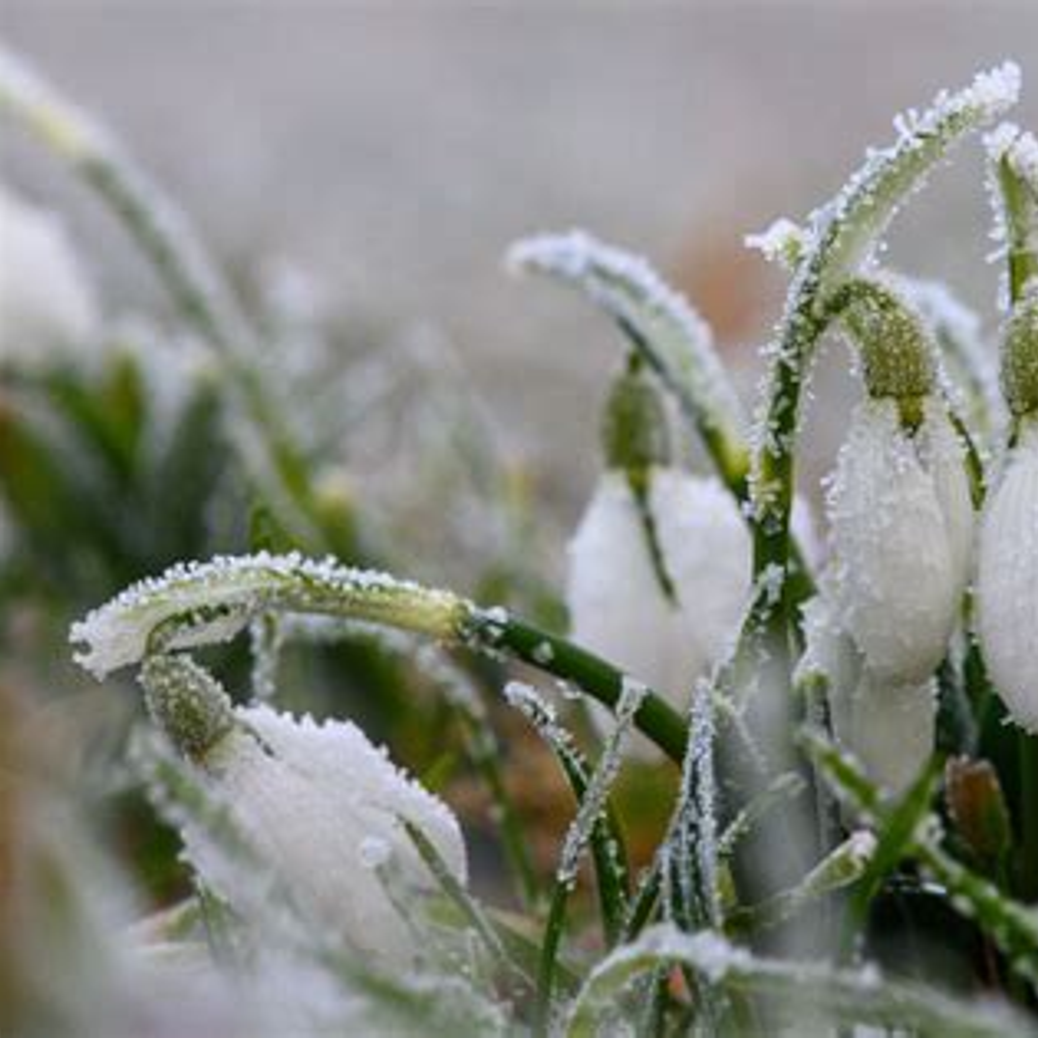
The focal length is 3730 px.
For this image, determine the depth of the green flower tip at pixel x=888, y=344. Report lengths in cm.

about 22 centimetres

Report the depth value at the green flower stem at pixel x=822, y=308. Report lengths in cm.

about 22 centimetres

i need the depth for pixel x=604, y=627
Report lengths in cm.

about 25 centimetres

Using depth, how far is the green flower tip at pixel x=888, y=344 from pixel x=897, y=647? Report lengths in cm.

about 2 centimetres

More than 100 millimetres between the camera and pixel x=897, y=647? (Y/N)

Y

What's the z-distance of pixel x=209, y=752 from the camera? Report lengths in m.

about 0.22 metres

